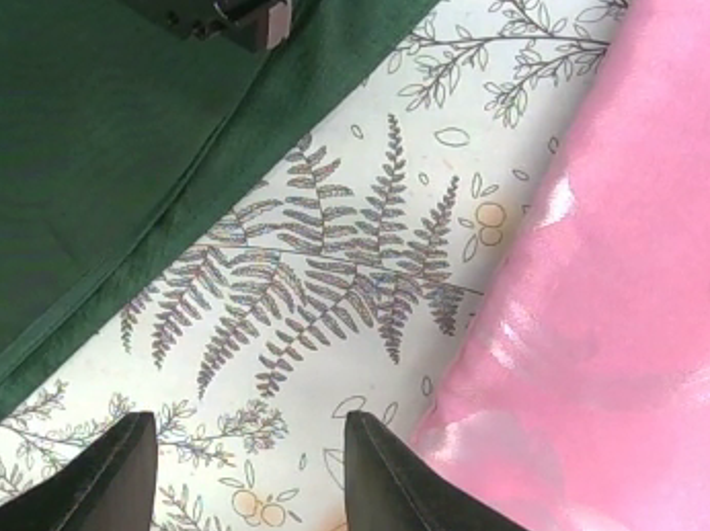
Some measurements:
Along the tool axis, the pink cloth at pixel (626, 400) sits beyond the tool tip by 5 cm.
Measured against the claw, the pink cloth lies right.
